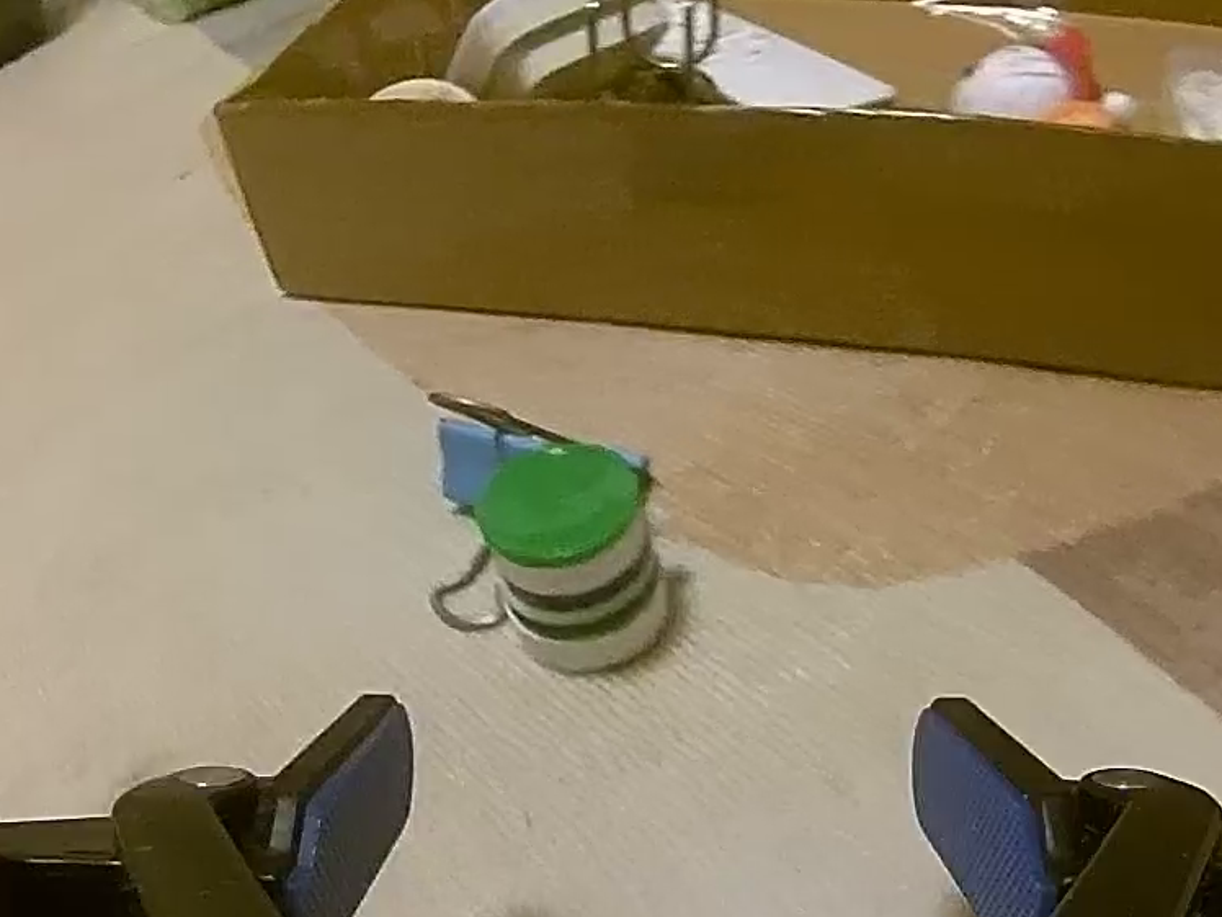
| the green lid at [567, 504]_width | 3 centimeters |
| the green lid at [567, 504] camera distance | 22 centimeters |
